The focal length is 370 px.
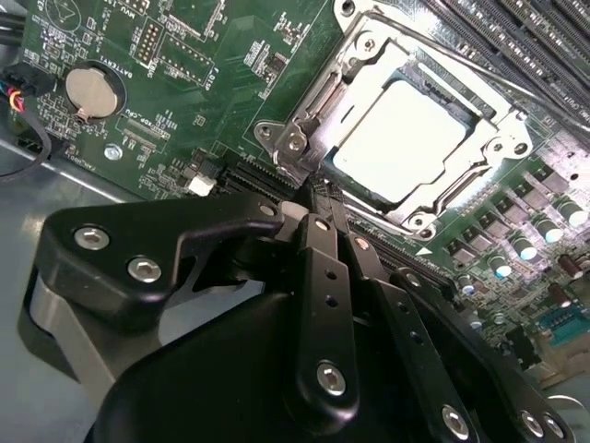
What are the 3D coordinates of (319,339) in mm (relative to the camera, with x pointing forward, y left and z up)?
(70, -5, -23)

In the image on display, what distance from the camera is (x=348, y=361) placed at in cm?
6.8

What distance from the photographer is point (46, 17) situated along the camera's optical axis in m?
0.133

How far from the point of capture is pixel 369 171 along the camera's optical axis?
0.510 feet

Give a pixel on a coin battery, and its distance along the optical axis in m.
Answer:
[93, 89], 0.142 m

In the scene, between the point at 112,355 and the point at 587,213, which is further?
the point at 587,213

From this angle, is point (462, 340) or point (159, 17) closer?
point (462, 340)

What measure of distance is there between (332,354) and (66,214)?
0.059 metres

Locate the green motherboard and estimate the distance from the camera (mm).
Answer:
[185, 92], 147 mm

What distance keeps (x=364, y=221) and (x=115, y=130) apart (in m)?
0.121

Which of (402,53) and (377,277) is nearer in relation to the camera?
(377,277)

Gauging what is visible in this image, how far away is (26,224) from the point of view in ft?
0.502

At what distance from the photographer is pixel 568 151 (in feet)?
0.509

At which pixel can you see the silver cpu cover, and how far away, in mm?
(343, 88), 138 mm

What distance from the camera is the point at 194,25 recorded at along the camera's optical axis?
0.133 meters

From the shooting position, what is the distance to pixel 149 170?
0.553 ft

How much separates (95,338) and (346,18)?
0.124 metres

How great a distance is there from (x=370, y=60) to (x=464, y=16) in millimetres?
34

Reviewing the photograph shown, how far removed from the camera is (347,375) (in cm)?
6.5

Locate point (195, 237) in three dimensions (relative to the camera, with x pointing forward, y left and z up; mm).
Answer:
(87, 23, -4)
